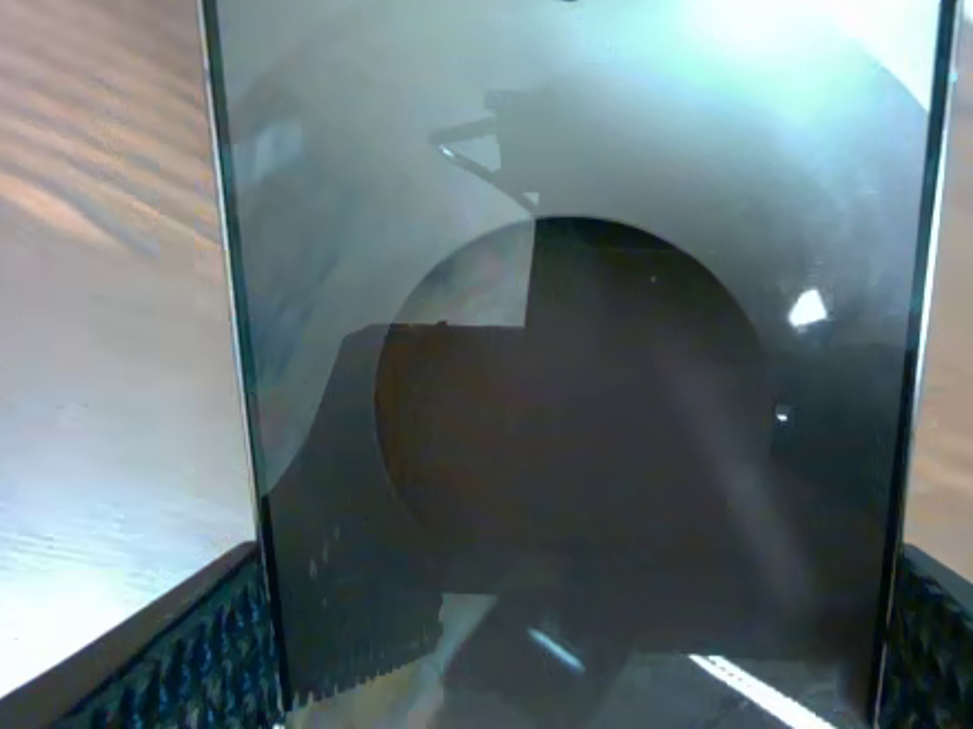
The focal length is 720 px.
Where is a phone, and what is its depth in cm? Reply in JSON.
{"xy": [581, 140], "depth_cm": 7.9}
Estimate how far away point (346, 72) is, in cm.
7.8
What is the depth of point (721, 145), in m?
0.080
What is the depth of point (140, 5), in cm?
27.9
